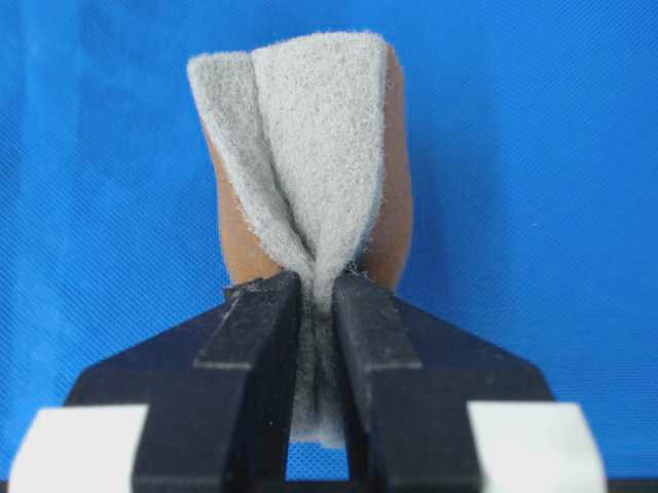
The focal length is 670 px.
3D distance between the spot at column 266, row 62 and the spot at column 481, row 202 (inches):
3
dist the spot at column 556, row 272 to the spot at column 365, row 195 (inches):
3
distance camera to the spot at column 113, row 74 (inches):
9
